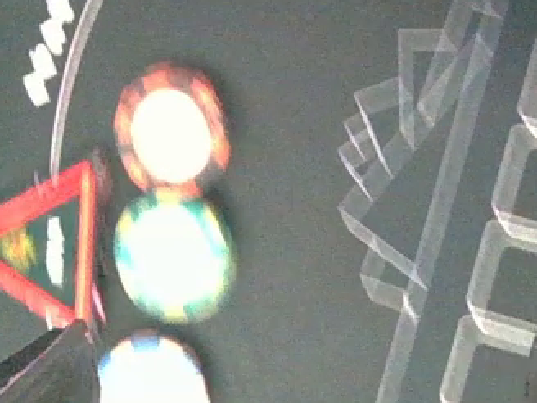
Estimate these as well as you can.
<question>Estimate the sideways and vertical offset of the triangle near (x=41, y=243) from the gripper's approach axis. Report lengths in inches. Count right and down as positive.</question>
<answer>(-3.8, 2.6)</answer>
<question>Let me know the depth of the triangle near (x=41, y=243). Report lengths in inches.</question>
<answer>9.2</answer>
